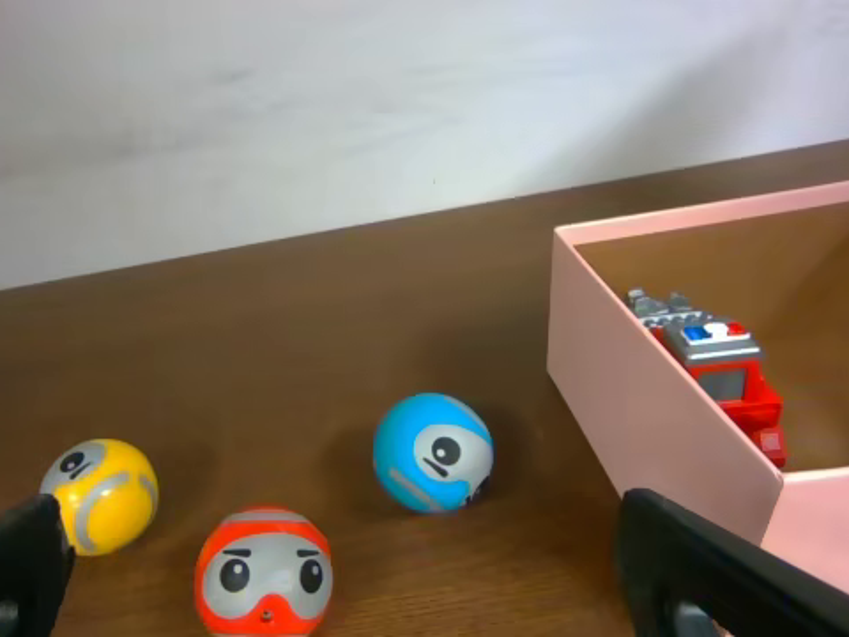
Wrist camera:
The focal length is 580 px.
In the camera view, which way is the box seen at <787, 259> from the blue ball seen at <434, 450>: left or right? right
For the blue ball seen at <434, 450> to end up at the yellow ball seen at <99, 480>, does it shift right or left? left
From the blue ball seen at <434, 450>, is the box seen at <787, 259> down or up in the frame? up
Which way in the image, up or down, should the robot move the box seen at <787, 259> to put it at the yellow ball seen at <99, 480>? down
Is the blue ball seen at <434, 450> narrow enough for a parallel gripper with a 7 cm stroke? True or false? True
